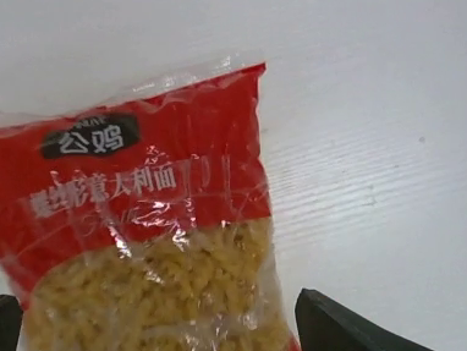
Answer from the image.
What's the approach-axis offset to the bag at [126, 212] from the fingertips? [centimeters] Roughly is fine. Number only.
8
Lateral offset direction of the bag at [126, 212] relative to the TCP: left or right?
left
